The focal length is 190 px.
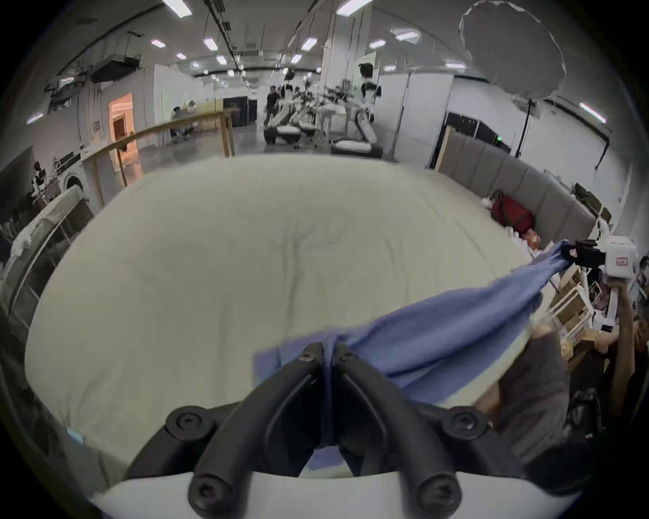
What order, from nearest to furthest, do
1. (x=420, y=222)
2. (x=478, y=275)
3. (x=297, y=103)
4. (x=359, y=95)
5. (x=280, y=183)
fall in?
(x=478, y=275), (x=420, y=222), (x=280, y=183), (x=359, y=95), (x=297, y=103)

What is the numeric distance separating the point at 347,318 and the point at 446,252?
313 millimetres

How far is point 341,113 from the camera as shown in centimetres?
293.9

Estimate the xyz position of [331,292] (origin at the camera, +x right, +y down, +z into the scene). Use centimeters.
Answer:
(1.0, 4.8, 27.7)

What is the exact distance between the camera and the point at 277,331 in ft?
0.726

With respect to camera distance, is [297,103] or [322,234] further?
[297,103]

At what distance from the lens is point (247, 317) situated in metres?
0.230

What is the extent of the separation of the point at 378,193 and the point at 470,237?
1.099 feet

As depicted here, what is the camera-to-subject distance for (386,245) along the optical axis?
1.267 feet

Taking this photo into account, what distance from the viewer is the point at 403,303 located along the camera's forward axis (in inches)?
10.84

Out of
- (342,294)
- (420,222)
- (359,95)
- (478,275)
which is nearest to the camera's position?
(342,294)

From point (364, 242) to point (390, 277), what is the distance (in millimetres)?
101

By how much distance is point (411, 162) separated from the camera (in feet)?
8.826

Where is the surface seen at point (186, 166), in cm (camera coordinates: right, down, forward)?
(-69.3, -47.0, 72.6)

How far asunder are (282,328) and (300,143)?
399.0 cm

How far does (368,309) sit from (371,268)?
0.089 m

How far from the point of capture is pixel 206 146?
3465 millimetres

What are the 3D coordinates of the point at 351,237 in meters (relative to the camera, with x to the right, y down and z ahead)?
(0.055, -0.047, 0.390)

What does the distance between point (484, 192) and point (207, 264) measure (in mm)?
1359

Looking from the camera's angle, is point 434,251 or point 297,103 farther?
point 297,103

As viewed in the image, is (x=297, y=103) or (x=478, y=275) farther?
(x=297, y=103)

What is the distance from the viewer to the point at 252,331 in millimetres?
216

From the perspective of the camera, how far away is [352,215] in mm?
463
